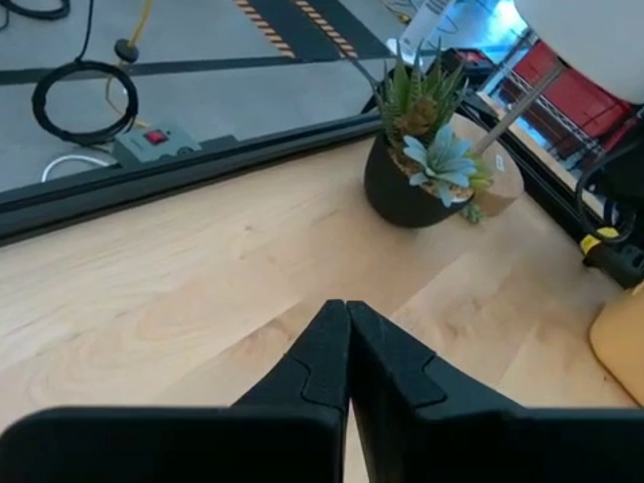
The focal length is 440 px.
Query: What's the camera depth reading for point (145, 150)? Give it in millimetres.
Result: 623
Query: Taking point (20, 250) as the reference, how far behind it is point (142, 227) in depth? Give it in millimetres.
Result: 46
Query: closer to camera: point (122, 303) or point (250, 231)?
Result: point (122, 303)
